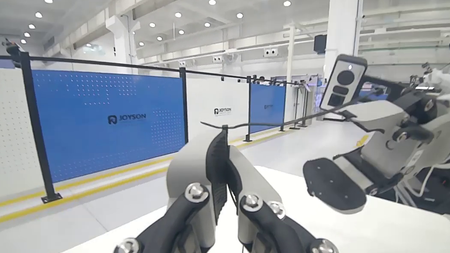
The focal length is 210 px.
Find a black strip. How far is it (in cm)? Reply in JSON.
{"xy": [25, 60], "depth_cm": 143.0}
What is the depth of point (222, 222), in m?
0.462
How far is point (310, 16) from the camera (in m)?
4.663
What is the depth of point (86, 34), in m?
5.224
